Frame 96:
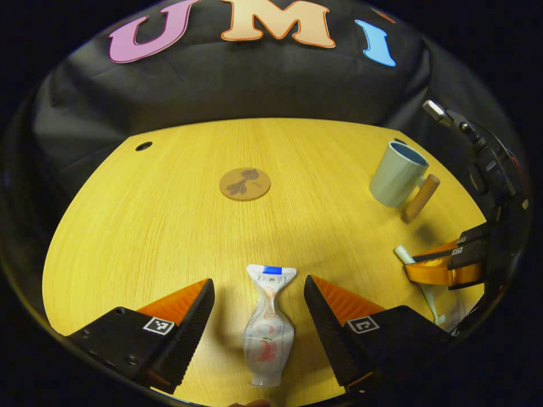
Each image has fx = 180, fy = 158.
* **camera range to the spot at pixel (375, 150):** 41.6 cm
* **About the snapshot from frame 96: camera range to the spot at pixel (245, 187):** 27.2 cm
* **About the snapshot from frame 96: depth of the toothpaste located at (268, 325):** 12.1 cm
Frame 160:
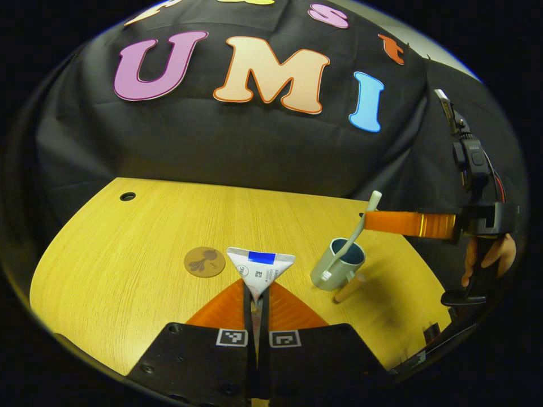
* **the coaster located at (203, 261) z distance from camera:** 32.4 cm
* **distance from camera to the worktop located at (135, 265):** 25.8 cm
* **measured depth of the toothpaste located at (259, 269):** 12.2 cm
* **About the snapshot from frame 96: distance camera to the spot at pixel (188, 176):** 29.7 cm
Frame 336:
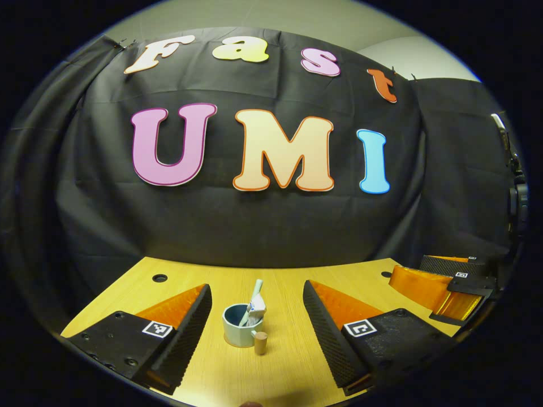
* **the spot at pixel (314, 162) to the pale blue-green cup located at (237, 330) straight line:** 56.2 cm
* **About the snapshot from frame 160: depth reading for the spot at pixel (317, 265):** 33.2 cm
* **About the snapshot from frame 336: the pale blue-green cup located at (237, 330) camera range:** 23.0 cm
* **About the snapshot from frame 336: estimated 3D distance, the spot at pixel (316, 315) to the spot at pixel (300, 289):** 47.5 cm
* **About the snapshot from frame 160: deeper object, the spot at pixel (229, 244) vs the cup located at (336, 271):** the spot at pixel (229, 244)
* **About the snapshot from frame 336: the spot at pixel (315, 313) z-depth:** 10.2 cm
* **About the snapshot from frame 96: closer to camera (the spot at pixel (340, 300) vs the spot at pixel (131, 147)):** the spot at pixel (340, 300)
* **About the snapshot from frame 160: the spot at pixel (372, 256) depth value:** 45.1 cm
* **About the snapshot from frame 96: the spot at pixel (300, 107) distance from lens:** 49.5 cm
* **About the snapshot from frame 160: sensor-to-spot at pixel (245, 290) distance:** 11.2 cm
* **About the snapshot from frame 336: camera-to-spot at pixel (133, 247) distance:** 51.6 cm
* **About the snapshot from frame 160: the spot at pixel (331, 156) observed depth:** 63.2 cm
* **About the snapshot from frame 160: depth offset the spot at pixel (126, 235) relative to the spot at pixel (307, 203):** -32.4 cm
